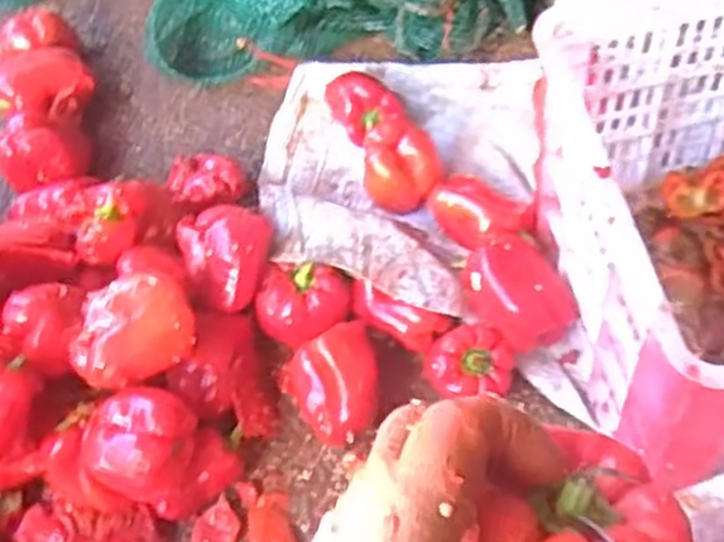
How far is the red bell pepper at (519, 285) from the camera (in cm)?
88.7
